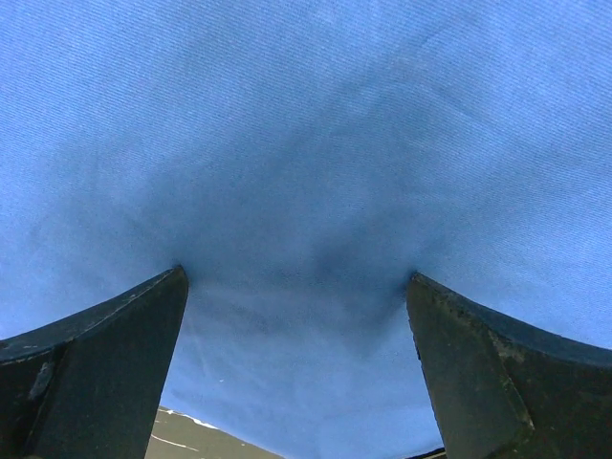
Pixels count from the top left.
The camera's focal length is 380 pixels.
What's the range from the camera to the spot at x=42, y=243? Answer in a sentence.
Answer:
In this image, the depth of the spot at x=42, y=243 is roughly 140 millimetres.
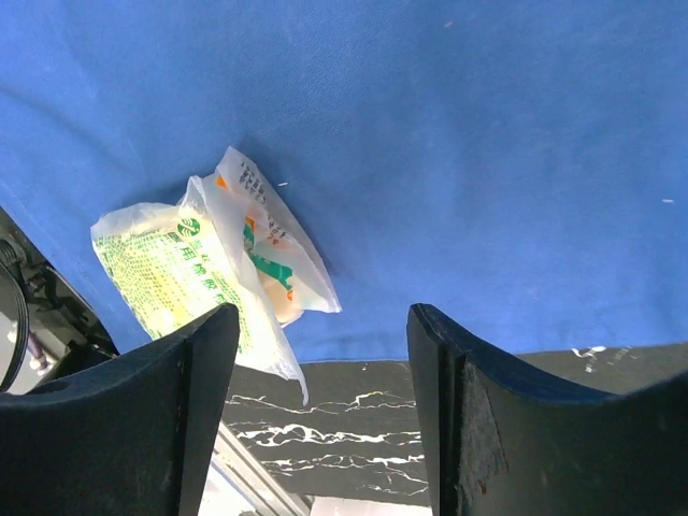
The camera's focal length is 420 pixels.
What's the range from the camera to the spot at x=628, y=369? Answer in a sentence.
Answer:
In this image, the depth of the spot at x=628, y=369 is roughly 215 millimetres.
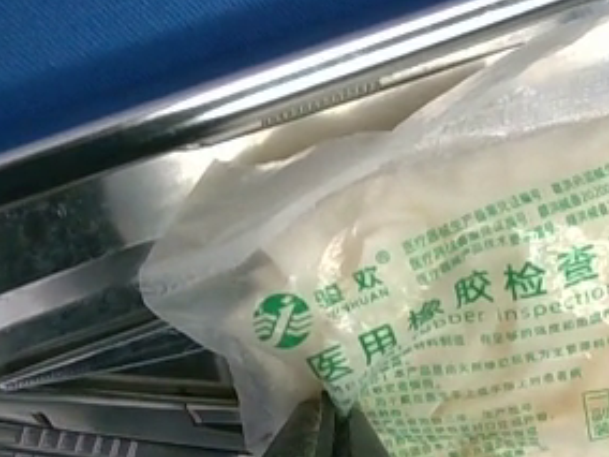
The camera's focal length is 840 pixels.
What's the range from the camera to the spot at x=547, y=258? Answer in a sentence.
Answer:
In this image, the depth of the spot at x=547, y=258 is roughly 125 millimetres.
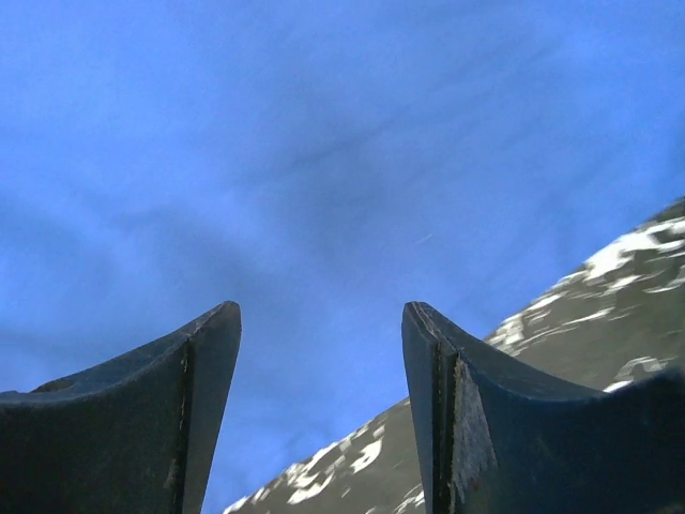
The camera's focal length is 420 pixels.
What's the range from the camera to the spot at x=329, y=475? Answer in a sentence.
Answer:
In this image, the depth of the spot at x=329, y=475 is roughly 306 millimetres.
